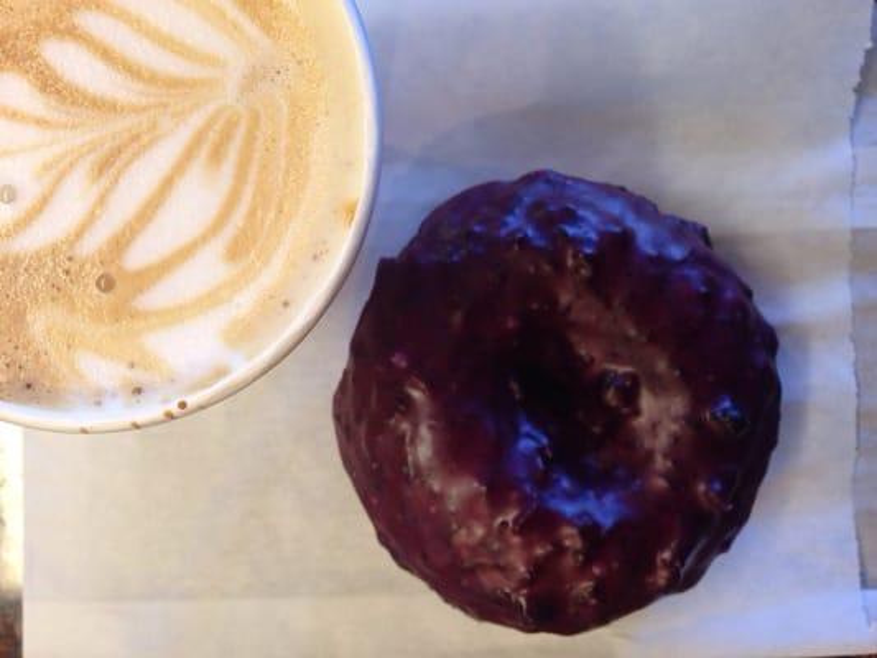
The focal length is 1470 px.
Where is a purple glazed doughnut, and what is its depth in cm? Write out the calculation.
Position in the image: (558, 405)
Edge pixels: (538, 629), (575, 181)
Apparent size = √((575 − 538)² + (629 − 181)²) = 450 px
Real size ≈ 8.8 cm
Distance from the camera = focal length × real size / apparent size = 1470 × 8.8 / 450 = 28.7 cm
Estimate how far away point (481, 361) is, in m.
0.286
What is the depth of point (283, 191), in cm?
27.9
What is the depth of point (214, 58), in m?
0.279
